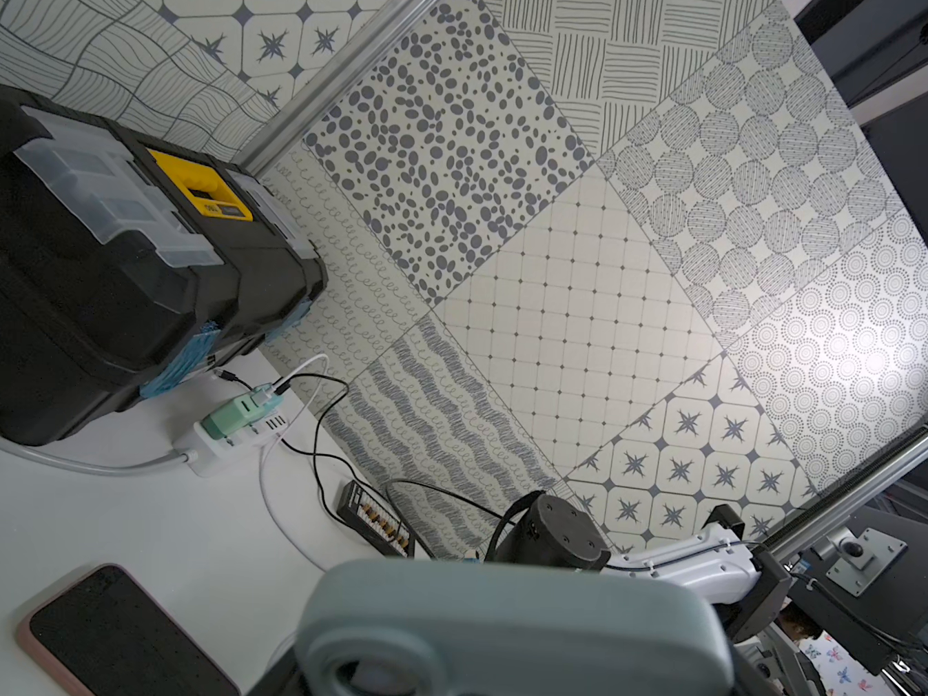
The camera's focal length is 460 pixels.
What's the straight-line gap from fingertip to the pink phone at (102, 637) (cm)? Leave out the unit. Answer: 35.3
